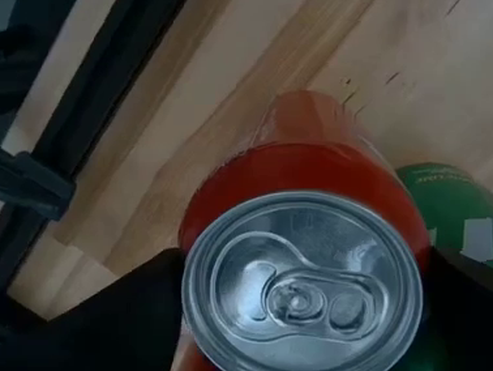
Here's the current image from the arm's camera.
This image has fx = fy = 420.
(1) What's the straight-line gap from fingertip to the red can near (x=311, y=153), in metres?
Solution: 0.033 m
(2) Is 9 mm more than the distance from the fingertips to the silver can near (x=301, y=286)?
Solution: No
